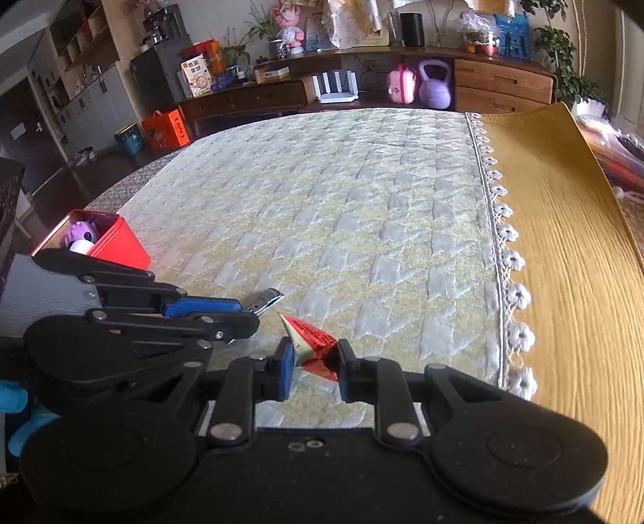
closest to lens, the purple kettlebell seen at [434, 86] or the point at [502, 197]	the point at [502, 197]
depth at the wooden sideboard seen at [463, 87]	1089mm
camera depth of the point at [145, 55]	1611mm
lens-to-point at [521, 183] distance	265mm
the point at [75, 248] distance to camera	256mm
